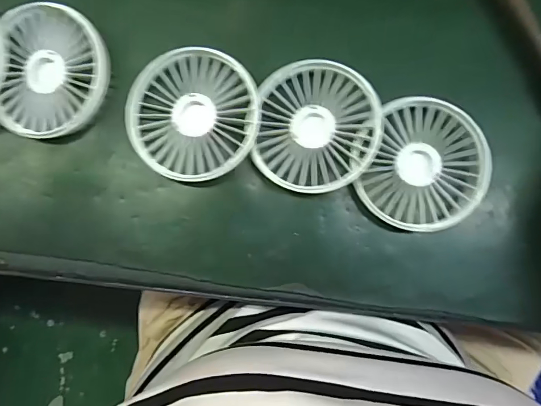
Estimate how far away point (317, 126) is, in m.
0.282
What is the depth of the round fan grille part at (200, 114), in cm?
29.4
